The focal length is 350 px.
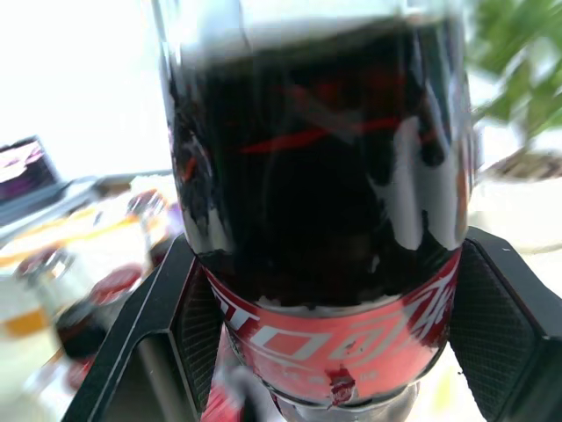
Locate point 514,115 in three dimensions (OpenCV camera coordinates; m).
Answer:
(0.239, -0.096, 0.346)

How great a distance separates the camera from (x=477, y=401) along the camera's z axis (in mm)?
67

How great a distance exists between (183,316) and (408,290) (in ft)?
0.126

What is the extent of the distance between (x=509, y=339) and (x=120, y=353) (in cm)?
6.5

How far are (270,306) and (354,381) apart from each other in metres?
0.023

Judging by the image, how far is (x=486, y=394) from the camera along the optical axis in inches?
2.52

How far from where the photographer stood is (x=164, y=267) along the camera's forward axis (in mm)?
67

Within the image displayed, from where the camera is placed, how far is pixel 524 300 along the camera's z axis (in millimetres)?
59

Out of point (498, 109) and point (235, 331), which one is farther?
point (498, 109)

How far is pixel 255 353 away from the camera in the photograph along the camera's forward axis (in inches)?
2.58

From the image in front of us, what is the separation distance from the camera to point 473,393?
0.068m

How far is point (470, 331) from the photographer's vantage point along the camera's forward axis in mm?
68

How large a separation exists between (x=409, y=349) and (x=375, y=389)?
1.0cm

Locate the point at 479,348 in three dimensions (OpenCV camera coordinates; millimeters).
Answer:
(39, 26, 66)

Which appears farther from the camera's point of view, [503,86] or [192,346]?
[503,86]

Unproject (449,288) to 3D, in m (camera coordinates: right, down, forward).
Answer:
(0.031, 0.014, 0.063)

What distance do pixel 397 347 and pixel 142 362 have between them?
44 millimetres

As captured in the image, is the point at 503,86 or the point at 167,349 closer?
the point at 167,349

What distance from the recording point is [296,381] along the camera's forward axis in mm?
64

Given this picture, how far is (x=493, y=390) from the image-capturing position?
0.062 meters
